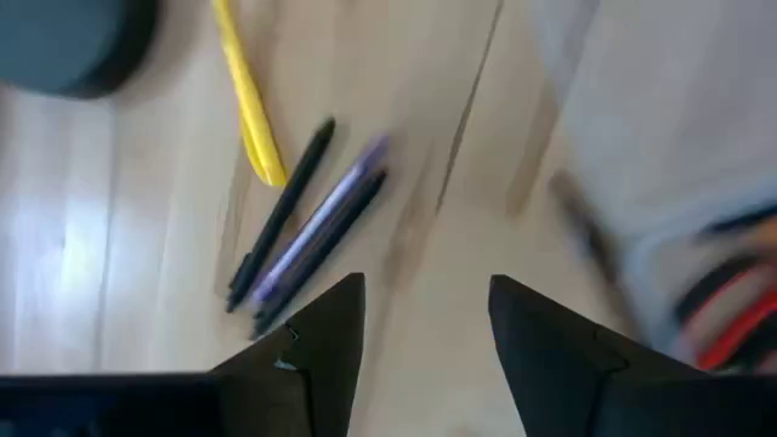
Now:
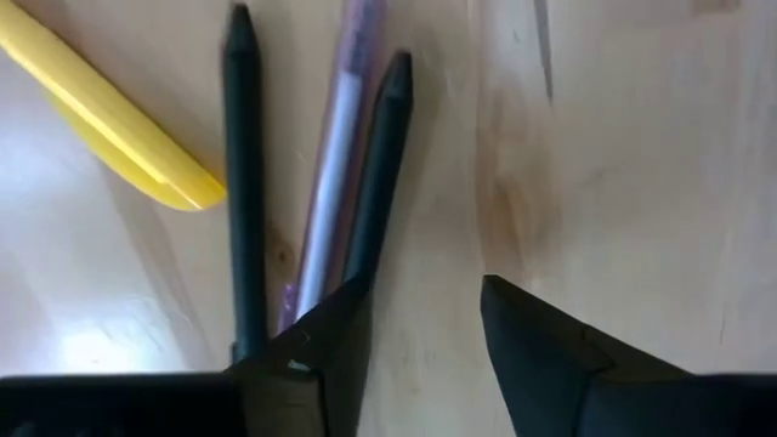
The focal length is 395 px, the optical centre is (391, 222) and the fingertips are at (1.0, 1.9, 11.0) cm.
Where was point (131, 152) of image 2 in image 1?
[258, 148]
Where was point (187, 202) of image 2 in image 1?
[267, 179]
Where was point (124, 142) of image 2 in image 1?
[258, 143]
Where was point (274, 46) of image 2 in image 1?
[337, 139]
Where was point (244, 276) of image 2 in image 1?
[271, 224]
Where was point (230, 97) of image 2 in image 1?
[307, 154]
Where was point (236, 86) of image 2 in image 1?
[313, 149]
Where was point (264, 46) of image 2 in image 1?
[333, 138]
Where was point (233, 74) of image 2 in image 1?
[315, 144]
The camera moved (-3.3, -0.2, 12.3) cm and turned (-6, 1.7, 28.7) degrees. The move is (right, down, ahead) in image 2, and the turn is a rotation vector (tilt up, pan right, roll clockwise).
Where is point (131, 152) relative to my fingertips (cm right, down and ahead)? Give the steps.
Match in image 1: (258, 148)
Lens distortion: small
Without the rotation = (258, 148) rotated by (6, -1.7, -28.7) degrees = (213, 184)
Shift in x = 213 - 131 = 82 px
Pixels from centre = 213 - 391 = -178 px
Depth = (focal length × move right - pixels from centre × move ahead) / shift = (395 × (-3.3) - (-178) × 12.3) / 82 = (-1303.5 - (-2189.4)) / 82 = 885.9 / 82 = 10.8 cm
Right of the camera = (x - centre x) × depth / focal length = (131 - 391) × 10.8 / 395 = -7.1 cm
Down from the camera = (y - centre y) × depth / focal length = (152 - 222) × 10.8 / 395 = -1.9 cm
Offset = (right, down, depth) - fingertips = (-7.1, -1.9, 10.8) - (1.0, 1.9, 11.0) = (-8.1, -3.8, -0.2) cm
Between the fingers? no
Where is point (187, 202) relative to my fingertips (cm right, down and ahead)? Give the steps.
Match in image 1: (267, 179)
Lens distortion: small
Without the rotation = (267, 179) rotated by (6, -1.7, -28.7) degrees = (238, 207)
Shift in x = 238 - 187 = 51 px
Pixels from centre = 238 - 391 = -153 px
Depth = (focal length × move right - pixels from centre × move ahead) / shift = (395 × (-3.3) - (-153) × 12.3) / 51 = (-1303.5 - (-1881.9)) / 51 = 578.4 / 51 = 11.3 cm
Right of the camera = (x - centre x) × depth / focal length = (187 - 391) × 11.3 / 395 = -5.8 cm
Down from the camera = (y - centre y) × depth / focal length = (202 - 222) × 11.3 / 395 = -0.6 cm
Offset = (right, down, depth) - fingertips = (-5.8, -0.6, 11.3) - (1.0, 1.9, 11.0) = (-6.8, -2.5, 0.3) cm
Between the fingers? no
